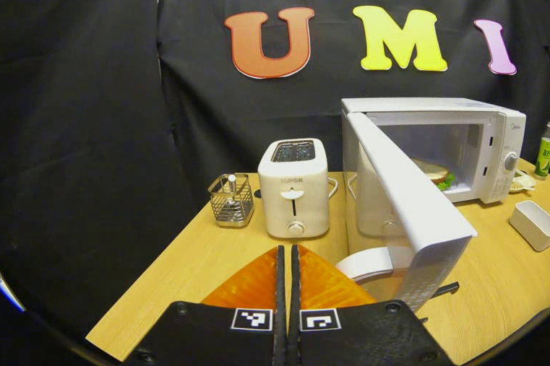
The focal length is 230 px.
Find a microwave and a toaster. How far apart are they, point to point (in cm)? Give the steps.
Microwave: pixel (455, 136), depth ~ 46.0 cm
Toaster: pixel (294, 163), depth ~ 37.0 cm
Difference across the image ~ 39.3 cm
Depth difference = 46.0 - 37.0 = 9.0 cm
Straight-line distance = sqrt(difference across the image**2 + depth difference**2) = sqrt(39.3**2 + 9.0**2) = 40.3 cm
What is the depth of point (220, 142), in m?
0.758
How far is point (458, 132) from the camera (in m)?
0.446
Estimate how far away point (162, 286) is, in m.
0.248
